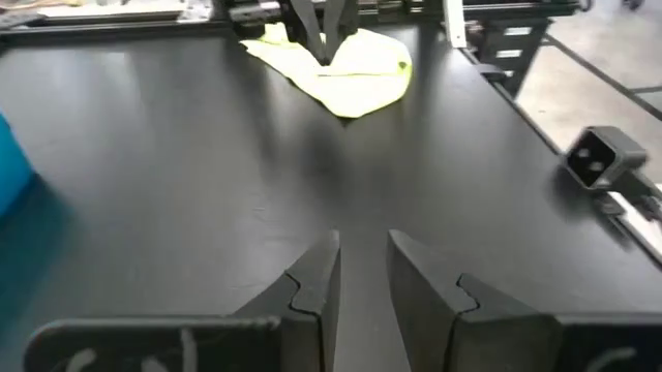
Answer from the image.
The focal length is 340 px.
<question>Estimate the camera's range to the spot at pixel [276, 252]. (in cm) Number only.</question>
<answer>27</answer>
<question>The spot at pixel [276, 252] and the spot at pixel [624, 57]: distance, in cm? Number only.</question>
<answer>312</answer>
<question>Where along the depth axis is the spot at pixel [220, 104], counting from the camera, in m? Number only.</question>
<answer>0.42</answer>
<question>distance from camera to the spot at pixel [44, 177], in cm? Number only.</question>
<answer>33</answer>
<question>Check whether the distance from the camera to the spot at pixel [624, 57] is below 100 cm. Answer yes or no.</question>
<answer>no</answer>
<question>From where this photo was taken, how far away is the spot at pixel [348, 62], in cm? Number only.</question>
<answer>46</answer>
